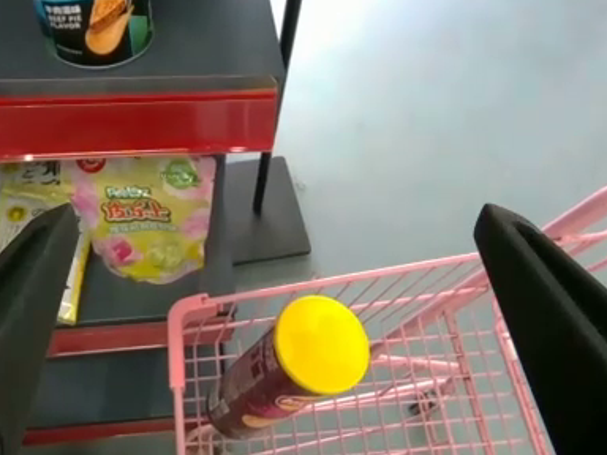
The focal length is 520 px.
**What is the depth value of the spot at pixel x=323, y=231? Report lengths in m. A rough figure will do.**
The distance between the lens and the spot at pixel x=323, y=231 is 1.37 m.

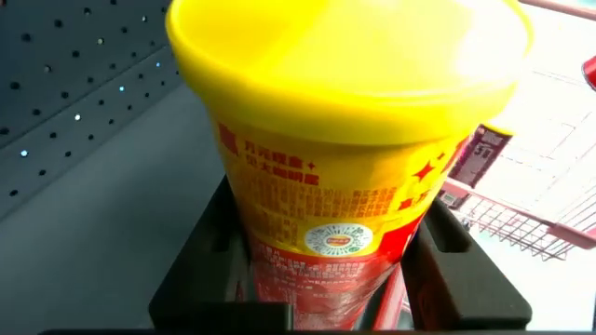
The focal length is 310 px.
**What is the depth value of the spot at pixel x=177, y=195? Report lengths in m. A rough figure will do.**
The distance between the lens and the spot at pixel x=177, y=195 is 0.26 m.

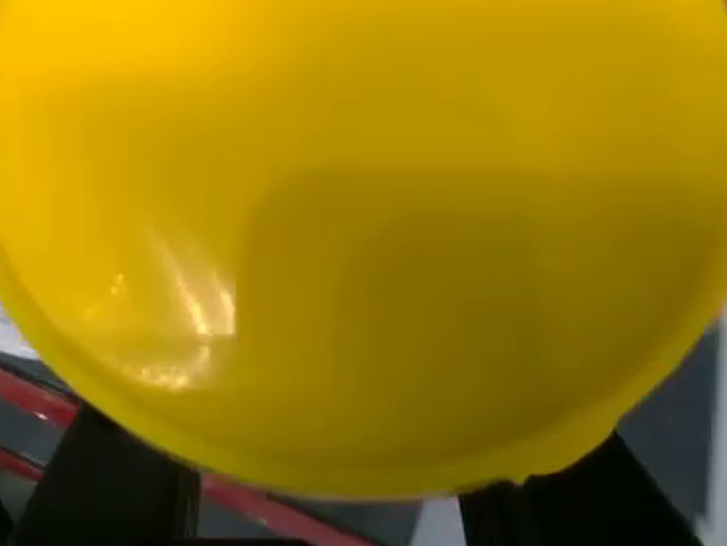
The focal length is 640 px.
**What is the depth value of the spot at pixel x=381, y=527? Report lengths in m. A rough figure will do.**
The distance between the lens and the spot at pixel x=381, y=527 is 0.65 m.

